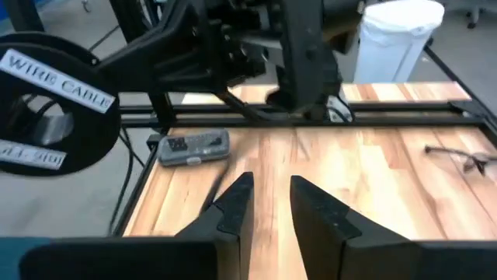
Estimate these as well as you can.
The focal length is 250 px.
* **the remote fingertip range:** 17.5 inches
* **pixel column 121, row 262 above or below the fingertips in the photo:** below
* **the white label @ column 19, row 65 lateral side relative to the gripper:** left
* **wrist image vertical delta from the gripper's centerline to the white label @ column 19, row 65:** up 1.9 inches
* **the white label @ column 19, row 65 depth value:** 4.1 inches
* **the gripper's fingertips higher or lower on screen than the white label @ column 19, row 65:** lower
